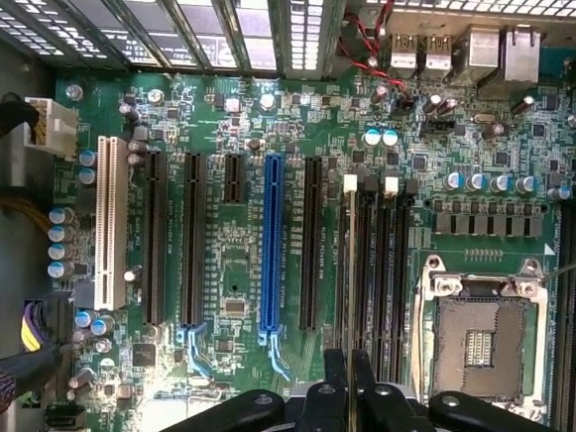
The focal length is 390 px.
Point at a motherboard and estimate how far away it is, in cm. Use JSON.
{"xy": [252, 225], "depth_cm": 20.8}
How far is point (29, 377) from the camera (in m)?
0.142
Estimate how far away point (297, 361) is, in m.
0.211
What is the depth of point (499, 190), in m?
0.209
